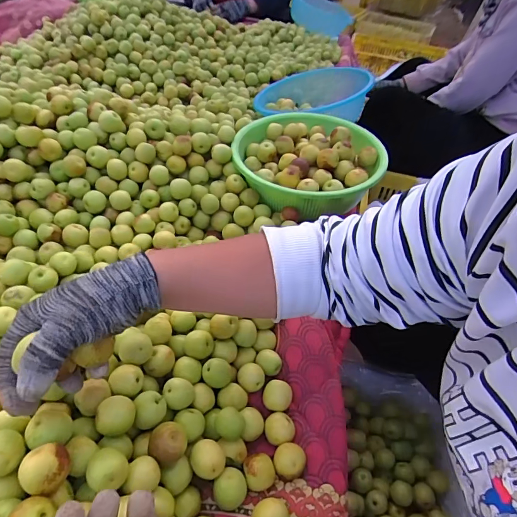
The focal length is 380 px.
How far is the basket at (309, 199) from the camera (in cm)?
66.5
